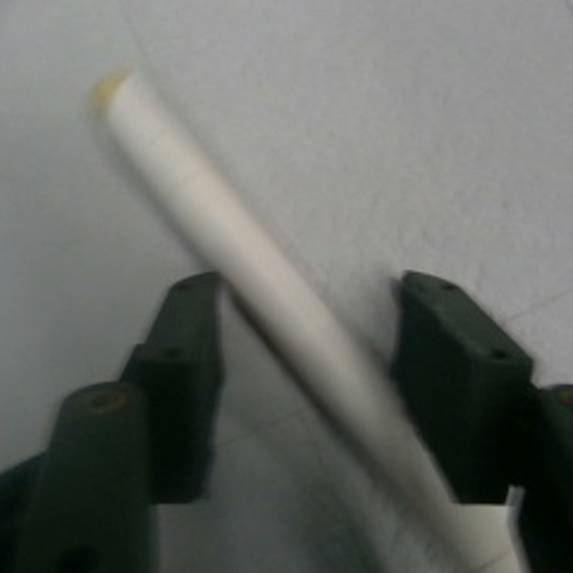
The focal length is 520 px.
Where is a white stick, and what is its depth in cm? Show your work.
Position in the image: (344, 378)
Endpoints: (281, 349), (327, 311)
Apparent span = √((327 - 281)² + (349 - 311)²) = 60 px
True span ≈ 1.2 cm
Distance = focal length × true span / apparent span = 520 × 1.2 / 60 = 10.4 cm
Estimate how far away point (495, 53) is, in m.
0.114
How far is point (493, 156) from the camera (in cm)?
11.2
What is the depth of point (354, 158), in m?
0.113
